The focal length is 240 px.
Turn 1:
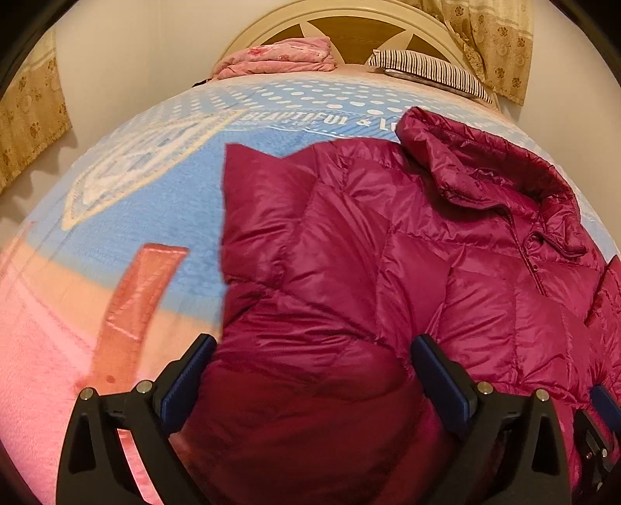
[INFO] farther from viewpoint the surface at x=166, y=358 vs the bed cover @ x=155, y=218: The bed cover @ x=155, y=218
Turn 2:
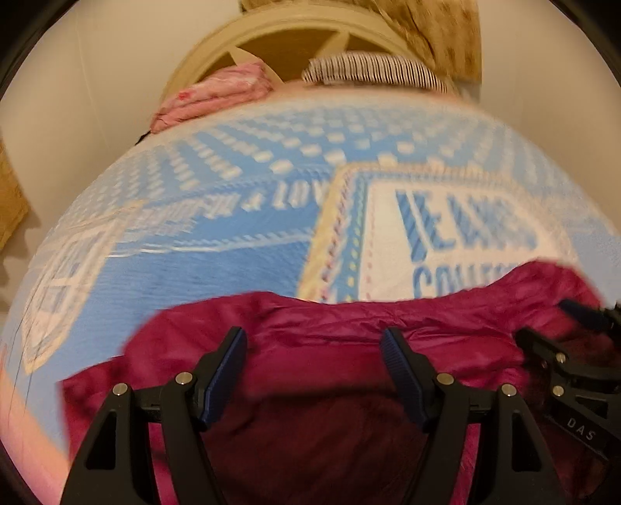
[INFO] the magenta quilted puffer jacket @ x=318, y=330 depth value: 12.4 centimeters
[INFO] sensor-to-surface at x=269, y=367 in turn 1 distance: 8.5 centimeters
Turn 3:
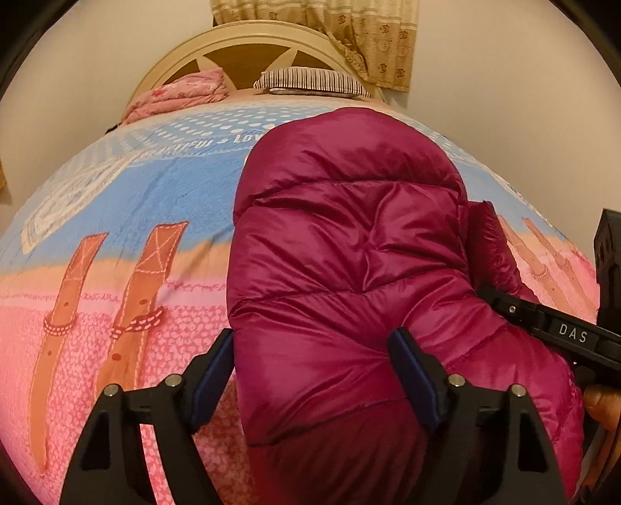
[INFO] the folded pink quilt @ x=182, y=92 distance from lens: 78.9 centimeters
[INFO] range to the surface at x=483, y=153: 120.7 centimeters
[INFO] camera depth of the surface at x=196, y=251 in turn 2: 20.1 centimeters
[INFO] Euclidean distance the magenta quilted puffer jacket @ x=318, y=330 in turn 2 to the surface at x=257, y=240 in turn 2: 10.9 centimeters
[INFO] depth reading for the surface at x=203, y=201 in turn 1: 17.7 centimeters
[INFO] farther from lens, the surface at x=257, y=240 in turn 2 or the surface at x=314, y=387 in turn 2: The surface at x=257, y=240 in turn 2
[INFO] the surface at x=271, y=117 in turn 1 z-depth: 30.2 centimeters
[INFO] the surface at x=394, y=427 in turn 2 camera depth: 8.9 centimeters
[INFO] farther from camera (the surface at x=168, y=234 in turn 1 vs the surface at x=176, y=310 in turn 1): The surface at x=168, y=234 in turn 1
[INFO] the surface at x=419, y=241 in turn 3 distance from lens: 12.8 centimeters
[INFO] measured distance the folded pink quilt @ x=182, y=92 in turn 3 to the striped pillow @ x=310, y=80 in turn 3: 65.3 centimeters
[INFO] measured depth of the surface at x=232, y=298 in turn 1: 9.7 centimeters
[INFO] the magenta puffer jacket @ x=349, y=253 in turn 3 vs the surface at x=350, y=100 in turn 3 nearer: The magenta puffer jacket @ x=349, y=253 in turn 3
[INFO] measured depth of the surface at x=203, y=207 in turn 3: 23.9 centimeters
